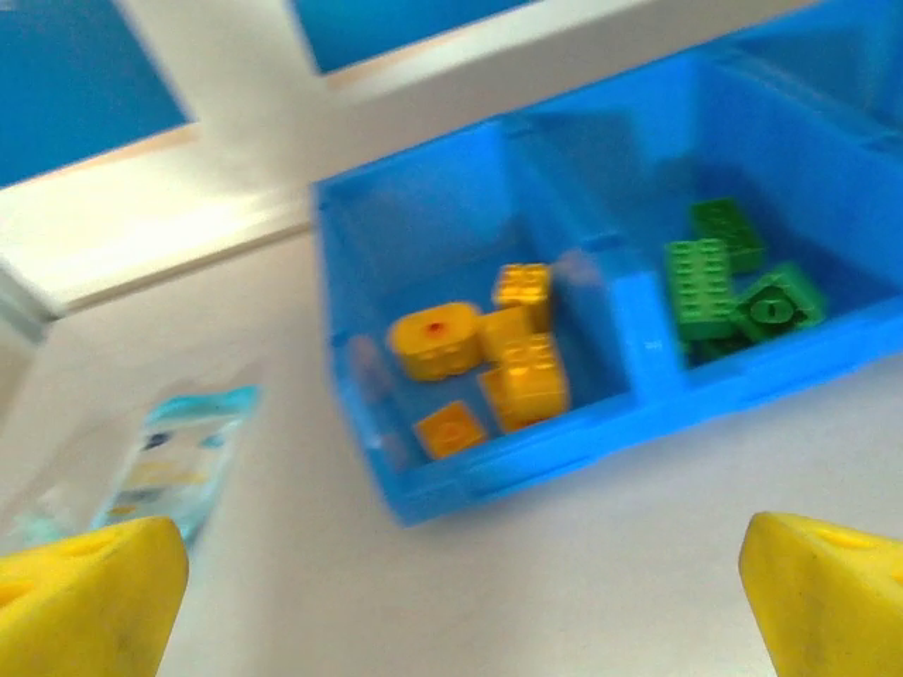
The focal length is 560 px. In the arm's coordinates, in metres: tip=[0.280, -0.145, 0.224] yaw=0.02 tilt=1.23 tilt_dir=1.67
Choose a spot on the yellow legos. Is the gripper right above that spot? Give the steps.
Yellow legos: pixel (525, 380)
Spot straight below the gripper: below the image
Gap right in the image ≈ 0.004 m
Gap up in the image ≈ 0.166 m
Image right, in the arm's axes = (cos(yaw), sin(yaw)) = (cos(0.02), sin(0.02)) = (1.000, 0.020)
Image up, in the arm's axes = (-sin(yaw), cos(yaw)) = (-0.020, 1.000)
Move = gap right × image right + gap up × image up = 0.004 × (1.000, 0.020) + 0.166 × (-0.020, 1.000) = (0.001, 0.166) m
New position = tip + move = (0.280, -0.145) + (0.001, 0.166) = (0.281, 0.021) m
Distance to move = √(0.001² + 0.166²) = 0.166 m
Lined up (within 0.02 m)? 0.166 ≥ 0.02, so no
